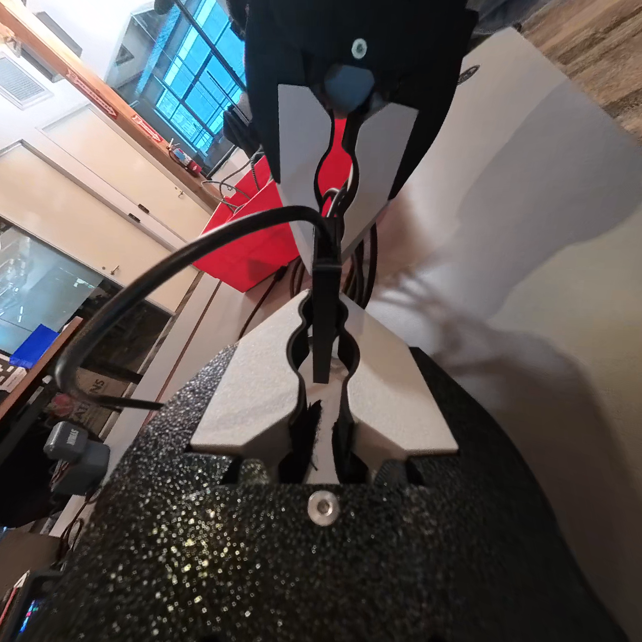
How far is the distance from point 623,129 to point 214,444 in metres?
0.29

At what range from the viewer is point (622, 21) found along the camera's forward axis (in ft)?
4.22

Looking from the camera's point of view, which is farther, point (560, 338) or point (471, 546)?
point (560, 338)

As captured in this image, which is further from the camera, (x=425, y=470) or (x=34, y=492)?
(x=34, y=492)

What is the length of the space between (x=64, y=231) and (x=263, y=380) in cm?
457.6

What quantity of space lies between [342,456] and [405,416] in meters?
0.12

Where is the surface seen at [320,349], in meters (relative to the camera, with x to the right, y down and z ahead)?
(0.000, 0.014, 0.134)

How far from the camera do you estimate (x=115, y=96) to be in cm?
275.0

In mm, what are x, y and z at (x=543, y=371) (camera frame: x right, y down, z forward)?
(110, 25, 132)

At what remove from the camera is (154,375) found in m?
0.54

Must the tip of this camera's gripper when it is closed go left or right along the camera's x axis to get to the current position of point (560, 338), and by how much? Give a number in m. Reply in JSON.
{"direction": "right", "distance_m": 0.120}

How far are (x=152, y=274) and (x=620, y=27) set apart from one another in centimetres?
232.5

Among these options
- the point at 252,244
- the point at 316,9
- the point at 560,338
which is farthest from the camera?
the point at 252,244

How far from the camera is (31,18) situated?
2.36m

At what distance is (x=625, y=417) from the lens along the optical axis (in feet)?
0.35

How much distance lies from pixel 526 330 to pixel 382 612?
0.15 metres

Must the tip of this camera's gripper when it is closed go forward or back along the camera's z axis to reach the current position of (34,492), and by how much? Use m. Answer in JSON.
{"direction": "forward", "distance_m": 1.215}

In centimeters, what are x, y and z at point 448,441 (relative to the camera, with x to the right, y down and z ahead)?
(3.1, 2.9, 6.5)

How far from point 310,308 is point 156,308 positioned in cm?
441.0

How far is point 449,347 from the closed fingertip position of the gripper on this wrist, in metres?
0.09

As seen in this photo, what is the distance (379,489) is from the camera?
0.05 metres

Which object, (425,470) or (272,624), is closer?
(272,624)

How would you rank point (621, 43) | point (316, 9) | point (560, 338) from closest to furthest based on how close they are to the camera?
point (316, 9)
point (560, 338)
point (621, 43)

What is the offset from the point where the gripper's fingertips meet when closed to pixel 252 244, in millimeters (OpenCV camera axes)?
(-96, -92, 227)

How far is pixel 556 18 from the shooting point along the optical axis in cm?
167.1

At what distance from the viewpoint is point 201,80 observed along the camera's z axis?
14.220ft

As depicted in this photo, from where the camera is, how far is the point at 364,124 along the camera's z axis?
126 mm
